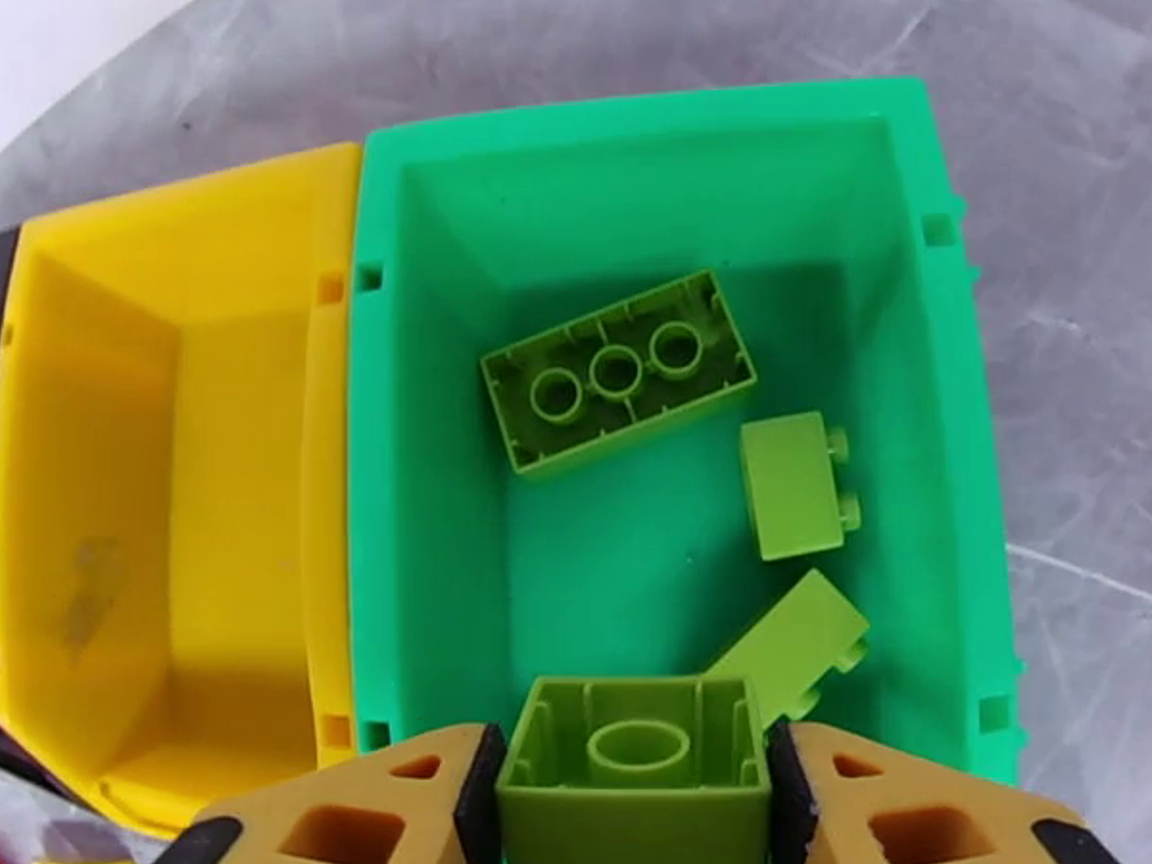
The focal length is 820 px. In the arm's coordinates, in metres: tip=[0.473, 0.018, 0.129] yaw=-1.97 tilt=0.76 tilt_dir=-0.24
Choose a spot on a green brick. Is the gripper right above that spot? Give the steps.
Green brick: pixel (813, 628)
Spot straight below the gripper: (646, 759)
Error right in the picture ≈ 0.026 m
Error up in the picture ≈ 0.011 m
Picture right, in the arm's axes = (cos(yaw), sin(yaw)) = (cos(-1.97), sin(-1.97)) = (-0.389, -0.921)
Picture up, in the arm's axes = (-sin(yaw), cos(yaw)) = (0.921, -0.389)
Move = error right × picture right + error up × picture up = 0.026 × (-0.389, -0.921) + 0.011 × (0.921, -0.389) = (0.000, -0.028) m
New position = tip + move = (0.473, 0.018) + (0.000, -0.028) = (0.473, -0.010) m
Length of the move = √(0.000² + (-0.028)²) = 0.028 m
Lined up (within 0.02 m)? 0.028 ≥ 0.02, so no
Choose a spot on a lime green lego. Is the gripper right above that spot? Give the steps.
Lime green lego: pixel (584, 840)
Spot straight below the gripper: (646, 759)
Error right in the picture ≈ -0.006 m
Error up in the picture ≈ -0.007 m
Picture right, in the arm's axes = (cos(yaw), sin(yaw)) = (cos(-1.97), sin(-1.97)) = (-0.389, -0.921)
Picture up, in the arm's axes = (-sin(yaw), cos(yaw)) = (0.921, -0.389)
Move = error right × picture right + error up × picture up = -0.006 × (-0.389, -0.921) + (-0.007) × (0.921, -0.389) = (-0.004, 0.008) m
New position = tip + move = (0.473, 0.018) + (-0.004, 0.008) = (0.469, 0.026) m
Length of the move = √((-0.004)² + 0.008²) = 0.009 m
Lined up (within 0.02 m)? 0.009 < 0.02, so yes
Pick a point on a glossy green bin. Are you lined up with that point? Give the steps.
Glossy green bin: pixel (504, 223)
Spot straight below the gripper: (646, 759)
Error right in the picture ≈ -0.042 m
Error up in the picture ≈ 0.104 m
Picture right, in the arm's axes = (cos(yaw), sin(yaw)) = (cos(-1.97), sin(-1.97)) = (-0.389, -0.921)
Picture up, in the arm's axes = (-sin(yaw), cos(yaw)) = (0.921, -0.389)
Move = error right × picture right + error up × picture up = -0.042 × (-0.389, -0.921) + 0.104 × (0.921, -0.389) = (0.112, -0.002) m
New position = tip + move = (0.473, 0.018) + (0.112, -0.002) = (0.585, 0.016) m
Length of the move = √(0.112² + (-0.002)²) = 0.112 m
Lined up (within 0.02 m)? 0.112 ≥ 0.02, so no
